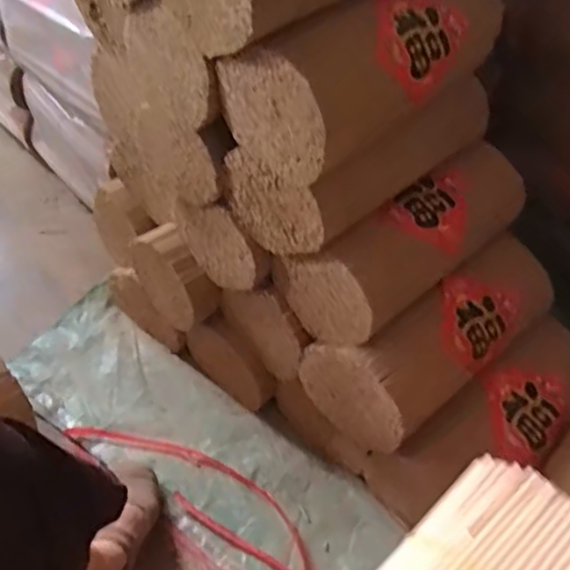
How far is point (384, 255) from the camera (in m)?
0.754
